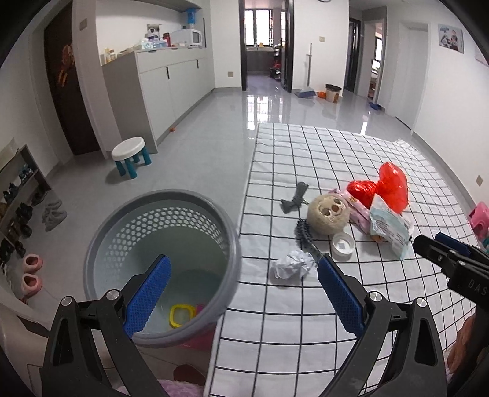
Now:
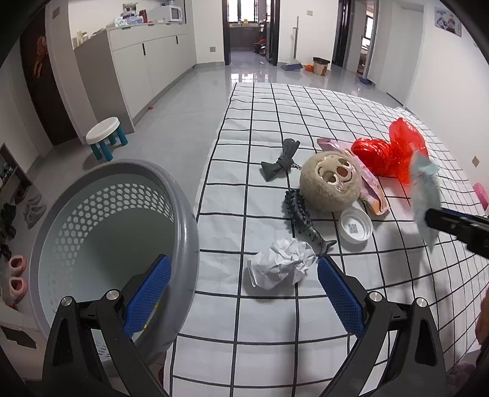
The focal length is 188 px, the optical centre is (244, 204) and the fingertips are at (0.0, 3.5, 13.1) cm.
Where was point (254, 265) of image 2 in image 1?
[276, 264]
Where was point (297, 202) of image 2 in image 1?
[304, 228]
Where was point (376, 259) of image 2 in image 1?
[357, 266]
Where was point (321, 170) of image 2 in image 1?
[321, 208]
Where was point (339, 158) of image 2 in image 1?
[334, 198]
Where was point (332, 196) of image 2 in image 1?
[327, 225]
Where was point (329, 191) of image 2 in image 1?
[325, 221]
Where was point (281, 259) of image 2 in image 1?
[294, 261]
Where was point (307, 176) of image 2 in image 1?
[311, 211]
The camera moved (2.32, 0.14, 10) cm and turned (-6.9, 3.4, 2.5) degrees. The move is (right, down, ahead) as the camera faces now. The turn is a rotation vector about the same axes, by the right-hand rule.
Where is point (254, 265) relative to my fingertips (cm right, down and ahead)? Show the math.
In image 1: (276, 264)
Lens distortion: too large to triangulate
Estimated depth: about 13.7 cm
Right of the camera: about 0.7 cm
Down from the camera: about 4.6 cm
From the fingertips = (right, down, depth) - fingertips = (0.7, 4.6, 13.7) - (0.0, 3.5, 13.1) = (0.7, 1.1, 0.6) cm
Between the fingers? maybe
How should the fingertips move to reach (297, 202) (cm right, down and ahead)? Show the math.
In image 1: (304, 228)
Lens distortion: small
Corrected for the turn = (304, 228) rotated by (6.9, -3.4, -2.5) degrees = (292, 203)
Shift in x = 292 - 297 = -5 px, too small to triangulate
Estimated depth: about 17.8 cm
Right of the camera = (x - centre x) * depth / focal length = (297 - 244) * 17.8 / 188 = 5.0 cm
Down from the camera = (y - centre y) * depth / focal length = (202 - 204) * 17.8 / 188 = -0.2 cm
From the fingertips = (right, down, depth) - fingertips = (5.0, -0.2, 17.8) - (0.0, 3.5, 13.1) = (5.0, -3.7, 4.7) cm
Between the fingers? no
